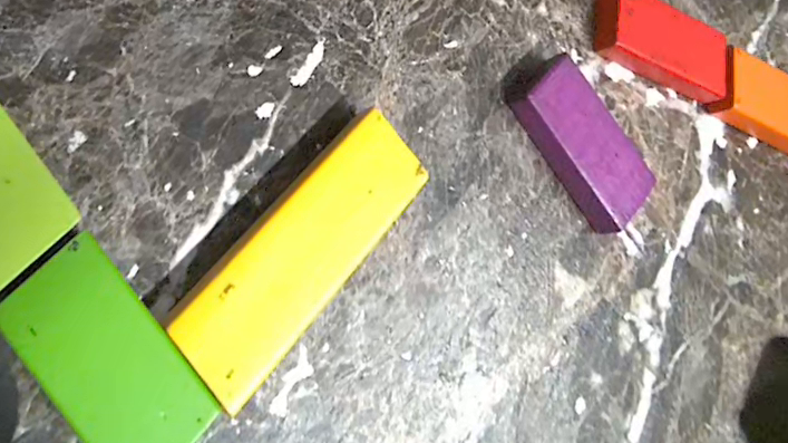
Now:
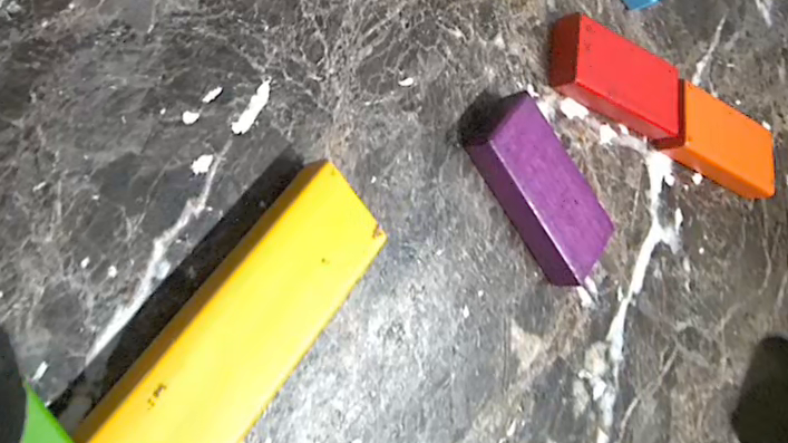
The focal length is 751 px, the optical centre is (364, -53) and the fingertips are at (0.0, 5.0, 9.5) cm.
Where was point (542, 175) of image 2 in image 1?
[581, 129]
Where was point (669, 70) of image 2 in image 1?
[718, 38]
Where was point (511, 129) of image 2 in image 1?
[549, 87]
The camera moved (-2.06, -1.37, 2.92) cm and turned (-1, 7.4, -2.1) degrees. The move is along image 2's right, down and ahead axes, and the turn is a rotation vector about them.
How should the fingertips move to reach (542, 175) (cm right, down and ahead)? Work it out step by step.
Match in image 1: (581, 129)
Lens distortion: small
Corrected for the turn = (581, 129) rotated by (1, -7.4, 2.1) degrees = (472, 116)
Parallax in x = 472 − 542 = -70 px
Pixels from centre = 472 − 364 = 108 px
Depth = (focal length × move right − pixels from centre × move ahead) / parallax = (751 × (-2.06) − 108 × 2.92) / (-70) = (-1547.06 − 315.36) / (-70) = -1862.42 / (-70) = 26.6 cm
Right of the camera ≈ 6.3 cm
Down from the camera ≈ 7.6 cm
From the fingertips = (right, down, depth) − fingertips = (6.3, 7.6, 26.6) − (0.0, 5.0, 9.5) = (6.3, 2.6, 17.1) cm
Is that point where the fingertips would close? no
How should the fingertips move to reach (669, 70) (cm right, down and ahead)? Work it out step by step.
Match in image 1: (718, 38)
Lens distortion: small
Corrected for the turn = (718, 38) rotated by (1, -7.4, 2.1) degrees = (602, 31)
Parallax in x = 602 − 669 = -67 px
Pixels from centre = 602 − 364 = 238 px
Depth = (focal length × move right − pixels from centre × move ahead) / parallax = (751 × (-2.06) − 238 × 2.92) / (-67) = (-1547.06 − 694.96) / (-67) = -2242.02 / (-67) = 33.5 cm
Right of the camera ≈ 13.6 cm
Down from the camera ≈ 5.1 cm
From the fingertips = (right, down, depth) − fingertips = (13.6, 5.1, 33.5) − (0.0, 5.0, 9.5) = (13.6, 0.1, 24.0) cm
Is that point where the fingertips would close? no
